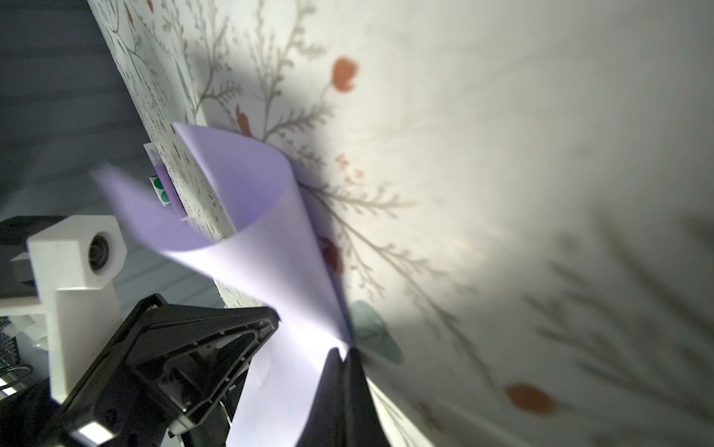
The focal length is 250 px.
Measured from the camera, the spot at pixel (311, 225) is 76 mm away.
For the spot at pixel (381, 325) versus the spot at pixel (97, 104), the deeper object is the spot at pixel (97, 104).
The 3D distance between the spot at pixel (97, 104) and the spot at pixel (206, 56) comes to 518 mm.
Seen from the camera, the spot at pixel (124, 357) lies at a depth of 132 mm.
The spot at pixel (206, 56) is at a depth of 90 mm.
